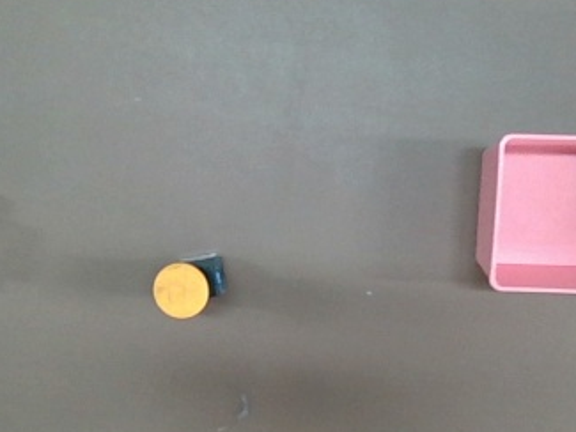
Prompt: Is the yellow button at 179,284 neither right of the centre nor in the exact middle of the photo?
Response: yes

Prompt: To move the yellow button at 179,284 toward the middle of the image, do I slide it right or left?
Response: right

